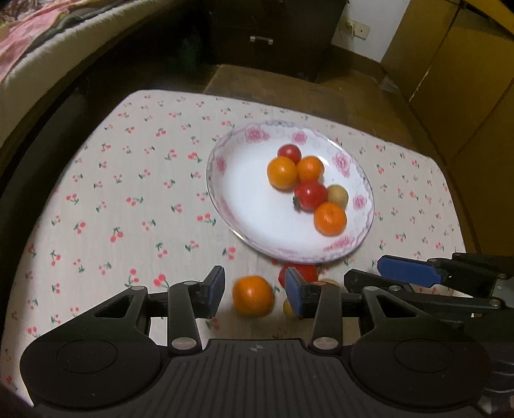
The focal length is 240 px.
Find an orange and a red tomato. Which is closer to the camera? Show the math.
Orange: at (331, 221), depth ≈ 23.2 cm
Red tomato: at (291, 151), depth ≈ 26.9 cm
Comparison: 23.2 < 26.9
Answer: orange
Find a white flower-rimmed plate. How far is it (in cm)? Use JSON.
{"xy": [261, 213], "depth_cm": 24.7}
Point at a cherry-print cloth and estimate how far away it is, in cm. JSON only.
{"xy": [129, 215], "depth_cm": 22.3}
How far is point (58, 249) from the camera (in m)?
0.18
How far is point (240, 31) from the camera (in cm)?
75.2
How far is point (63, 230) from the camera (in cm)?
19.5
